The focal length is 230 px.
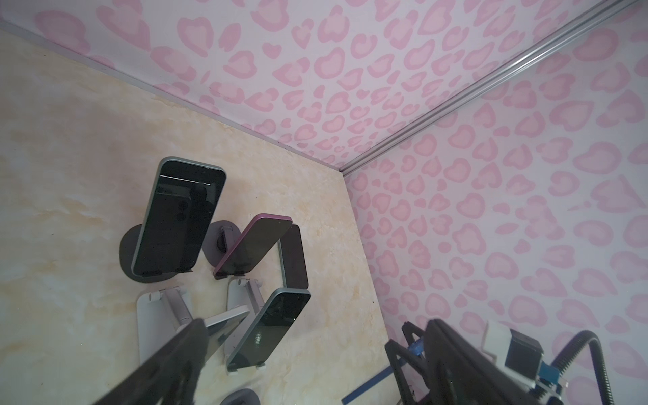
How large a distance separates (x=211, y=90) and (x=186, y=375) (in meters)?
0.53

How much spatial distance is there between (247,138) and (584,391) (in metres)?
0.96

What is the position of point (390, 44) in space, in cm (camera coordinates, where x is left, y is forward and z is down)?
(-16.7, 50.2, -32.8)

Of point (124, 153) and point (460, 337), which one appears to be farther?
point (124, 153)

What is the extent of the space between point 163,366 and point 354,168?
888mm

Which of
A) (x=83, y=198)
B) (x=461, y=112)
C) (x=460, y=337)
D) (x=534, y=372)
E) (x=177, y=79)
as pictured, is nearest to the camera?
(x=460, y=337)

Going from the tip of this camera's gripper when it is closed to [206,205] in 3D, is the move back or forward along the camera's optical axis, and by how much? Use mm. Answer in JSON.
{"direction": "forward", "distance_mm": 186}

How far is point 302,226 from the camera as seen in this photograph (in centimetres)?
60.4

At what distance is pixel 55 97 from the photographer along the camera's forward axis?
313 mm

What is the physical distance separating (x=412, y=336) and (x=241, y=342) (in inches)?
9.77

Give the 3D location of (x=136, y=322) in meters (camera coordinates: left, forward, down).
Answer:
(0.230, 0.290, 0.144)

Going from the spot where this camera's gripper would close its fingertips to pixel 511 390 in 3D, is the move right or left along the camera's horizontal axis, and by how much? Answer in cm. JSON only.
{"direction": "right", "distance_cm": 5.2}

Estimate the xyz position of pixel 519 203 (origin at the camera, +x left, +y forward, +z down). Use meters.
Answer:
(-0.550, 0.607, 0.003)

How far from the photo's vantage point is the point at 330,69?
51.8 centimetres

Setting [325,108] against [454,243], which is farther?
[454,243]

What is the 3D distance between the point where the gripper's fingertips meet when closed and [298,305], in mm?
265

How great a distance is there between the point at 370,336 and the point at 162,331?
0.54 meters

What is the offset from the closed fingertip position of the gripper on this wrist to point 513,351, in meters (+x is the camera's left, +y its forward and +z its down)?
(-0.206, 0.139, 0.092)

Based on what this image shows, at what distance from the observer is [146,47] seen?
0.39 metres

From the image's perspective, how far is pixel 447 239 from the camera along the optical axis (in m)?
0.71

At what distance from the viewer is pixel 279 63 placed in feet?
1.56

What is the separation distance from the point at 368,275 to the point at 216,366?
54.2 cm

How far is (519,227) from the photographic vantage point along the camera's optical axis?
1.979ft

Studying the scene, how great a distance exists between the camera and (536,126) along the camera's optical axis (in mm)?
595

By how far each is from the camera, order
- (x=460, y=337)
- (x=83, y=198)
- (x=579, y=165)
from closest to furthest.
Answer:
1. (x=460, y=337)
2. (x=83, y=198)
3. (x=579, y=165)

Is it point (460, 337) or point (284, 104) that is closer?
point (460, 337)

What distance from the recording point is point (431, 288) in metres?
0.72
